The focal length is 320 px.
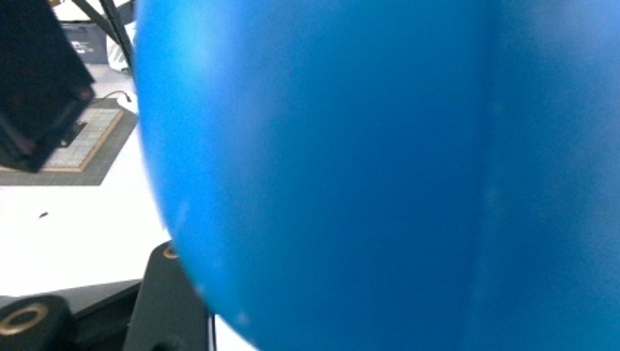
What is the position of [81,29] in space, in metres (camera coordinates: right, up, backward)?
(-1.482, 0.942, -2.047)

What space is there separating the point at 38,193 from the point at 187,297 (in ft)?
5.22

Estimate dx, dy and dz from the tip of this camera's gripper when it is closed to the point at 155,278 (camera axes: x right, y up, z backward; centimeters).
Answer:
(-4.7, -1.9, 3.5)

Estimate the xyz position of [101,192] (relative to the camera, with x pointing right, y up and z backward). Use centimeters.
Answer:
(-83.5, -6.9, -126.9)

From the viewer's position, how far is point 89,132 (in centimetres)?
154.5

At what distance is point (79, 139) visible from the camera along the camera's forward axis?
1505 millimetres

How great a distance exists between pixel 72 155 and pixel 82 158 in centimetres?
6.0

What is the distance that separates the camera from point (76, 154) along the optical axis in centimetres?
142.7

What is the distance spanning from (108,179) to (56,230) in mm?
270

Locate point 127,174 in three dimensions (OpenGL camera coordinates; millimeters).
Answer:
(-770, 1, -1341)

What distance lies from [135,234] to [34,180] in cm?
58.6

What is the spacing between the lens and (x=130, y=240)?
1106mm

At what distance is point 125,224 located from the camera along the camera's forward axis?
3.795ft

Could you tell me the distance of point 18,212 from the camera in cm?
119.2

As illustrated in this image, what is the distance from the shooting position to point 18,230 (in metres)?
1.14

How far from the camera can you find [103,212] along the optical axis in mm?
1193

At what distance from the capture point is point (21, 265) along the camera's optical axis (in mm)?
1040

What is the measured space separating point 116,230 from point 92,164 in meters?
0.43

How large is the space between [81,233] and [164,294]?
132.9 cm
